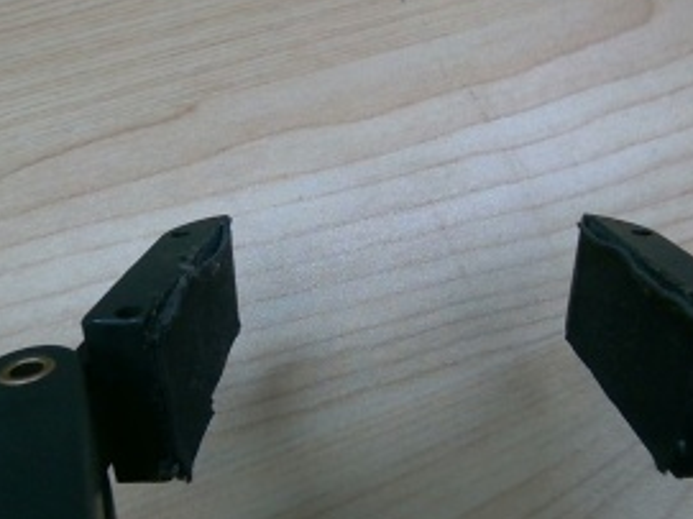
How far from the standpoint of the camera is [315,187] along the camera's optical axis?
132 millimetres

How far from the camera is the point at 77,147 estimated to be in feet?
0.456

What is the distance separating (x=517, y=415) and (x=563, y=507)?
0.060ft

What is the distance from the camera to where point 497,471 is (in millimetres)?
105

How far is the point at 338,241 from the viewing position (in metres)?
0.126

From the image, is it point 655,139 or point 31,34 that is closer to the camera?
point 655,139

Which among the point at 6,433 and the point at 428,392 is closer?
the point at 6,433

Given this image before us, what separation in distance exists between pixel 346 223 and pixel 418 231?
17 mm

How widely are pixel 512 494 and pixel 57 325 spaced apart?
3.93 inches

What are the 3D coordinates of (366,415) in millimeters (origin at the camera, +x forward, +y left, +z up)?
(110, -4, -31)

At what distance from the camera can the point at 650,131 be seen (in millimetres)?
135

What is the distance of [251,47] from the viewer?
151 millimetres

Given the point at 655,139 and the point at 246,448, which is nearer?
the point at 246,448

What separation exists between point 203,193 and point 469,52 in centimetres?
7.9

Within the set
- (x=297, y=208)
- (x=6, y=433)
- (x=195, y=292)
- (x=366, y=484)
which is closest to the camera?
(x=6, y=433)

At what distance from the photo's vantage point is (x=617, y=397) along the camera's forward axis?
0.087m

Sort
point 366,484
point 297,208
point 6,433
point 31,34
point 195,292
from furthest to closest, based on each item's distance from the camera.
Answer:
point 31,34, point 297,208, point 366,484, point 195,292, point 6,433

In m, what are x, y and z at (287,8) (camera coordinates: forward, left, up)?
(0.156, 0.016, 0.070)

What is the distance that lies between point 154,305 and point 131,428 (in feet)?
0.055

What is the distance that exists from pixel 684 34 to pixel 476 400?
117mm

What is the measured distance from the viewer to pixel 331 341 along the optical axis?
4.60 inches

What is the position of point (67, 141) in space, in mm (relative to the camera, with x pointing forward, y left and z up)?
(140, 69, 29)

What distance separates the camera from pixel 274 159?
13.6cm
